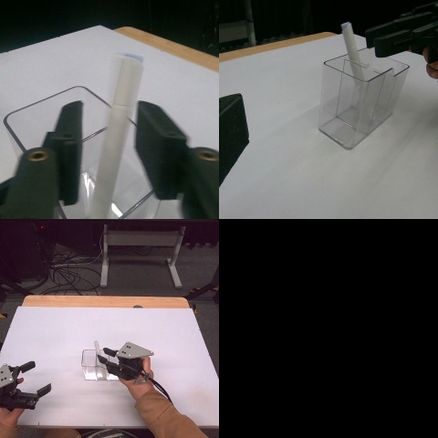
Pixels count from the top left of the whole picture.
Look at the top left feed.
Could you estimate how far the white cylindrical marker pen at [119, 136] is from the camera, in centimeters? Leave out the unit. 11.3
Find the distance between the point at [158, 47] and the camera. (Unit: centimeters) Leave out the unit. 52.2
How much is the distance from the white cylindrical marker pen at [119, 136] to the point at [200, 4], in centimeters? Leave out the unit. 166.6
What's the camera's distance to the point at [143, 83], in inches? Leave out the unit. 14.3
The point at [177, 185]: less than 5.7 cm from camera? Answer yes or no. No
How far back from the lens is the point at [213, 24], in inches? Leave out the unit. 67.2
